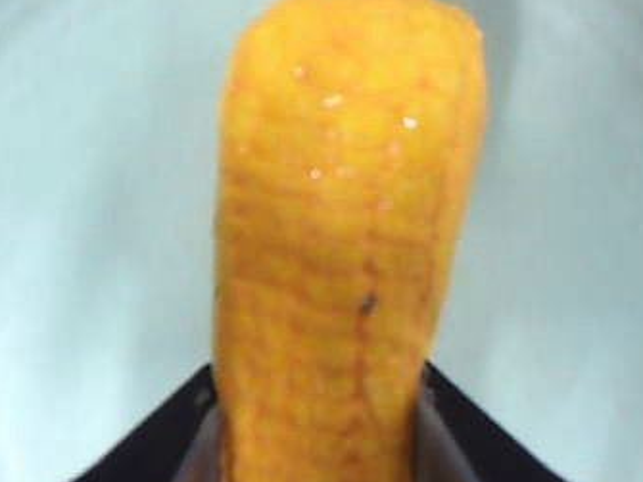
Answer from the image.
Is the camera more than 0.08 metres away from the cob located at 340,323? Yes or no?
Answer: Yes
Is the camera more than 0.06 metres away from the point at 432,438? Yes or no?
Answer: Yes
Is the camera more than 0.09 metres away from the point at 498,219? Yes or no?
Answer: Yes
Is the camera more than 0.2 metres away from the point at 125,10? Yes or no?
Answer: No
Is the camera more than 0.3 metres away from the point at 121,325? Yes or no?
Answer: No
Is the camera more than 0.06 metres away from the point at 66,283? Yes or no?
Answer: Yes
